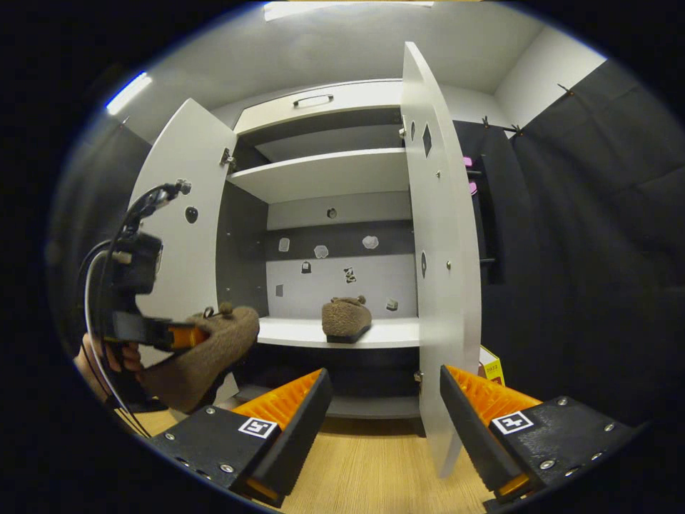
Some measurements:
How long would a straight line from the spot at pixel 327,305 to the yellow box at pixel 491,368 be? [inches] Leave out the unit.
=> 15.3
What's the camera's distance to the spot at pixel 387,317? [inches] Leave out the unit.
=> 26.7
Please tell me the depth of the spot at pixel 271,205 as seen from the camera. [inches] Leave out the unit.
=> 31.6
